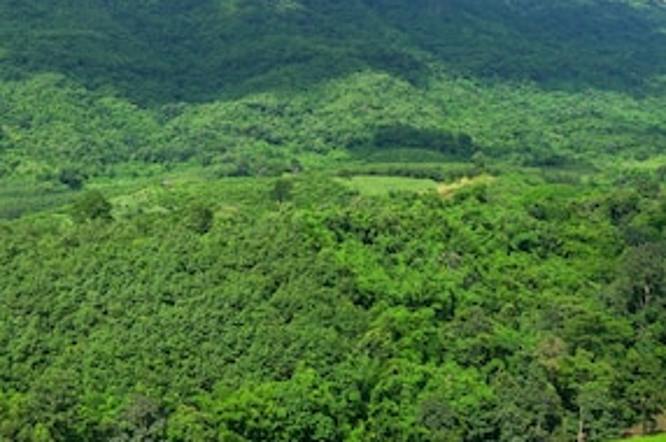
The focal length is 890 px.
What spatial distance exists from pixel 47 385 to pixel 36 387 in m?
1.18

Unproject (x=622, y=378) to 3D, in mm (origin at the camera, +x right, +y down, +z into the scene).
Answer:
(24799, 13642, 84660)

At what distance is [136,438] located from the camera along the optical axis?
71.8 metres

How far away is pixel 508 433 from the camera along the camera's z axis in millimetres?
80192

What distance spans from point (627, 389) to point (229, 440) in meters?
34.7

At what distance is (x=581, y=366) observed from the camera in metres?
84.9

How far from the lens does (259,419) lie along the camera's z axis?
77339mm

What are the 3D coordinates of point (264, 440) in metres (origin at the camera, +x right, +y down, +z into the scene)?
(-6.12, 18.77, 77.52)

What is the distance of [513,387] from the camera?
83.5 metres

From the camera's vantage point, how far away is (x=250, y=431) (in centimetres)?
7727

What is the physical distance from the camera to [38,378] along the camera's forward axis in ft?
255

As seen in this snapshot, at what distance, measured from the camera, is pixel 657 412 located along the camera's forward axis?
3264 inches

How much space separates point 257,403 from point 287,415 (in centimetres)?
287

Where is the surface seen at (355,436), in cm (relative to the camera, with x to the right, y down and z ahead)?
(155, 1864, 8013)

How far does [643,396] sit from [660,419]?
4509mm

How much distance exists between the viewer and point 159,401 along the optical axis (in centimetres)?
7682
